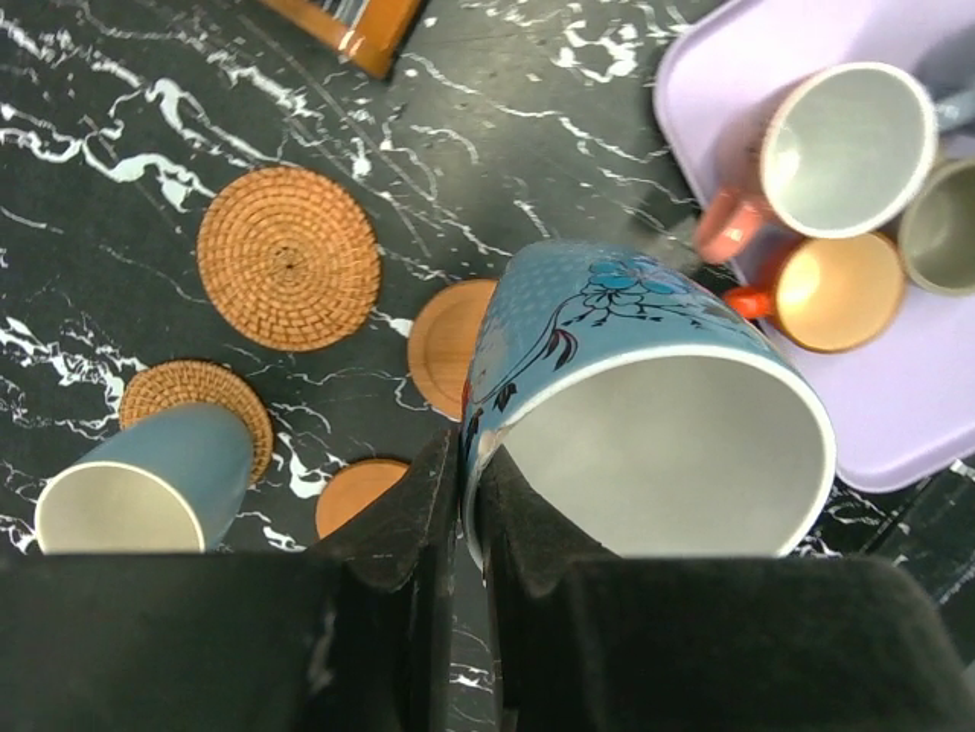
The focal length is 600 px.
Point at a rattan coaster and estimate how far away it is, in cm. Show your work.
Pixel: (285, 243)
Endpoints: (287, 168), (287, 349)
Apparent size = 349 - 168 = 181 px
True size ≈ 10.5 cm
Depth = focal length × true size / apparent size = 600 × 10.5 / 181 = 34.8 cm
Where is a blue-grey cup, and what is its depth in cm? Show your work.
Pixel: (163, 484)
Endpoints: (50, 480), (249, 477)
Apparent size = √((249 - 50)² + (480 - 477)²) = 199 px
True size ≈ 10.0 cm
Depth = focal length × true size / apparent size = 600 × 10.0 / 199 = 30.2 cm
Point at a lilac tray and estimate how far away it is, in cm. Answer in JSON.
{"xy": [899, 395], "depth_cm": 36.9}
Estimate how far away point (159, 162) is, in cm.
33.6
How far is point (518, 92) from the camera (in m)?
0.321
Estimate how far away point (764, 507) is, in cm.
14.5
